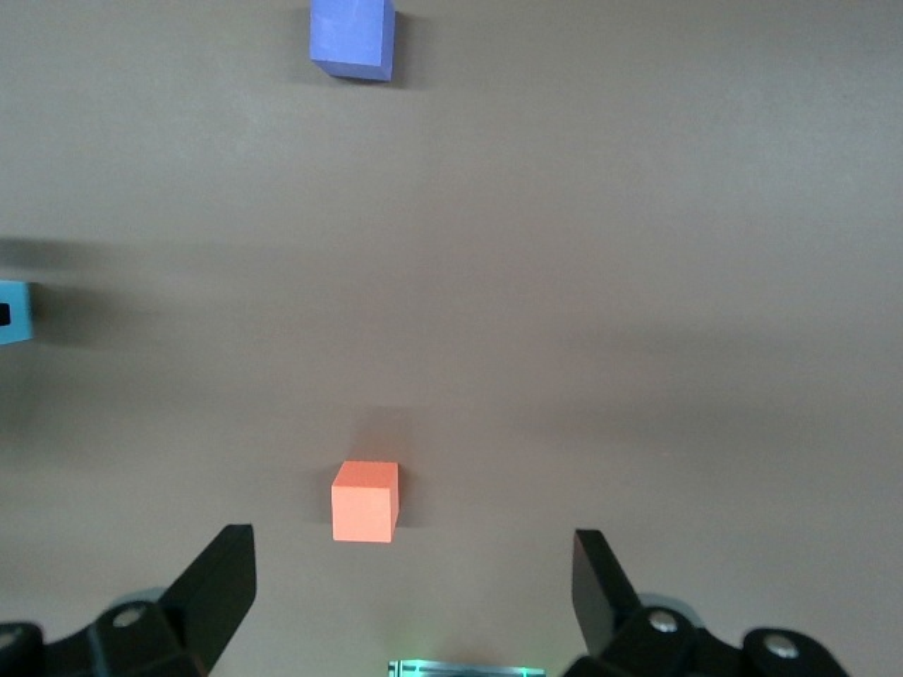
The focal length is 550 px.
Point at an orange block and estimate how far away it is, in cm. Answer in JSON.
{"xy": [364, 499], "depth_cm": 55.5}
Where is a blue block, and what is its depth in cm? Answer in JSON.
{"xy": [11, 312], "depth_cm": 55.5}
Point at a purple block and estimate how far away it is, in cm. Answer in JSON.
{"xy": [350, 37], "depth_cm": 43.9}
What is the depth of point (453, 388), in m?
0.581
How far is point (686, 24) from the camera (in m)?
0.486
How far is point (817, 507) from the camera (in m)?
0.607
